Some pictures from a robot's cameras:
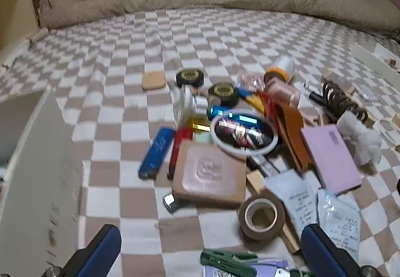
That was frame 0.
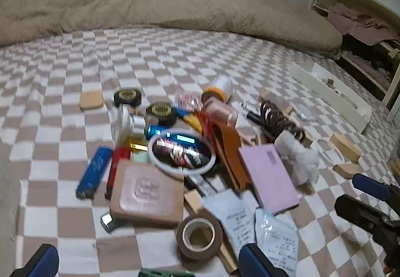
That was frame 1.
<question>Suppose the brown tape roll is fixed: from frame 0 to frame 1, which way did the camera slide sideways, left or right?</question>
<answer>right</answer>
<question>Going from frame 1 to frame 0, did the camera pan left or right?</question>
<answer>left</answer>
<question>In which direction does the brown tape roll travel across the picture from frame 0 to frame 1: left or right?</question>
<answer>left</answer>
